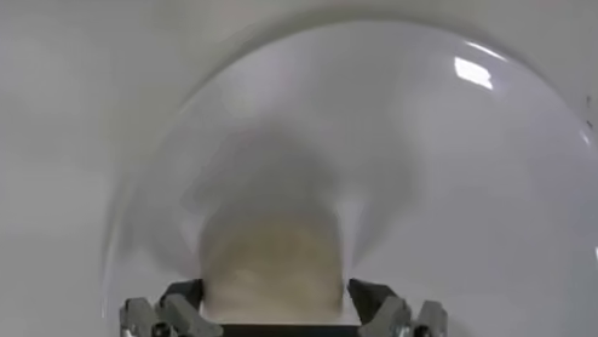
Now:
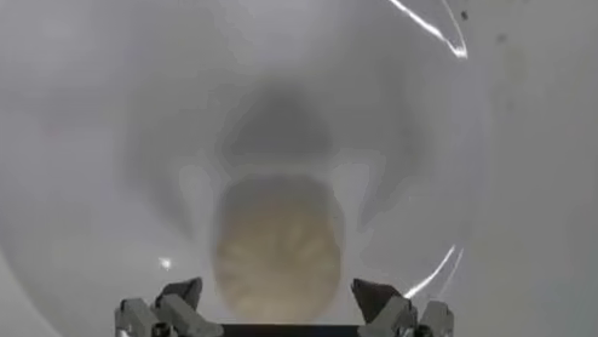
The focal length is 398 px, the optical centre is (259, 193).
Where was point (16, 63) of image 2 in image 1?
[135, 223]
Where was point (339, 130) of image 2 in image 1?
[475, 265]
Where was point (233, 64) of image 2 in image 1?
[360, 206]
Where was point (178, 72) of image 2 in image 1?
[304, 219]
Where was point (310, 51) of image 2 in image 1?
[440, 186]
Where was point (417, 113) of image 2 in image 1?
[555, 240]
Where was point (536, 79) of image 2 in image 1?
out of view
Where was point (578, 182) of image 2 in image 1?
out of view
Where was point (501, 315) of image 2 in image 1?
out of view
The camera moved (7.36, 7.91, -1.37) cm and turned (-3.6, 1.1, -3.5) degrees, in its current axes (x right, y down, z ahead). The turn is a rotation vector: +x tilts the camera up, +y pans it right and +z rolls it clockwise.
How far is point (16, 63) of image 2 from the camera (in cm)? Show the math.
In image 1: (135, 223)
Lens distortion: small
Without the rotation = (135, 223) rotated by (3.6, -1.1, 3.5) degrees = (126, 190)
Disparity in y = 190 - 63 = 127 px
Pixels from centre = 190 - 193 = -3 px
Depth = (focal length * move down - pixels from centre * move ahead) / disparity = (398 * 7.91 - (-3) * (-1.37)) / 127 = (3148.18 - 4.11) / 127 = 3144.07 / 127 = 24.8 cm
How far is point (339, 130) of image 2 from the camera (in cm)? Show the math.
In image 1: (475, 265)
Lens distortion: small
Without the rotation = (475, 265) rotated by (3.6, -1.1, 3.5) degrees = (459, 251)
Disparity in y = 251 - 130 = 121 px
Pixels from centre = 251 - 193 = 58 px
Depth = (focal length * move down - pixels from centre * move ahead) / disparity = (398 * 7.91 - 58 * (-1.37)) / 121 = (3148.18 - (-79.46)) / 121 = 3227.64 / 121 = 26.7 cm
